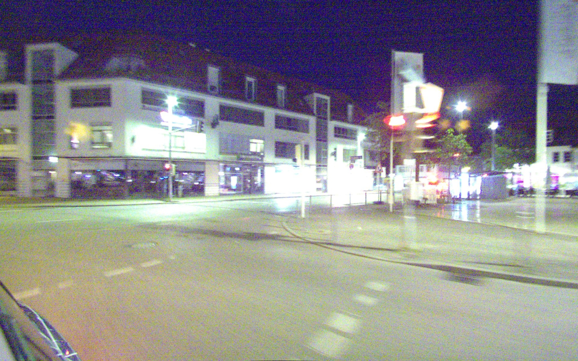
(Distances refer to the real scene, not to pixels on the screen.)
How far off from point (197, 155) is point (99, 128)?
8.53m

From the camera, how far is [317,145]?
4491 centimetres

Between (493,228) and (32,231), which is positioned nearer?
(493,228)

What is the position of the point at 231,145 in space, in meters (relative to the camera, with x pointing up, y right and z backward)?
(3.63, -5.81, -32.78)

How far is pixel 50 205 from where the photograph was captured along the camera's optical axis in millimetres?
21103

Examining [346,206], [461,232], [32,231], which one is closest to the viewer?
[461,232]

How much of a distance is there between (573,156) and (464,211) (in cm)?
4435

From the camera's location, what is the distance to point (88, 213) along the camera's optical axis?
52.7ft

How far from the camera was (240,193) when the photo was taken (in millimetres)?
33416

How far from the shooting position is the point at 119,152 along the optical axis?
25.8 metres

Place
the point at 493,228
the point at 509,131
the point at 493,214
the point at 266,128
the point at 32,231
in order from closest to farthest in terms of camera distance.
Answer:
1. the point at 493,228
2. the point at 32,231
3. the point at 493,214
4. the point at 266,128
5. the point at 509,131

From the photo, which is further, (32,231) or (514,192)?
(514,192)

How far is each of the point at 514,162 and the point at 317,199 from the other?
24.1m

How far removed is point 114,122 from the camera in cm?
2582

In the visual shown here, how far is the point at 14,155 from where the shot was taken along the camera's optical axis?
2718 centimetres

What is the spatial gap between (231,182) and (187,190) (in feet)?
37.7

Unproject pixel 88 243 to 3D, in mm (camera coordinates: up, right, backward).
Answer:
(-1664, -5272, -8077)

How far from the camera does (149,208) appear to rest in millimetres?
20383

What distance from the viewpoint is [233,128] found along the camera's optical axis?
3277 cm

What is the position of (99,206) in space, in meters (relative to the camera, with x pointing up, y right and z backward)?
(-1.82, -12.89, -20.90)

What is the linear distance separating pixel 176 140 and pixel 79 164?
8442 millimetres

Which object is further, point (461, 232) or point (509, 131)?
point (509, 131)

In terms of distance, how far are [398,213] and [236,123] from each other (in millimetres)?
22852
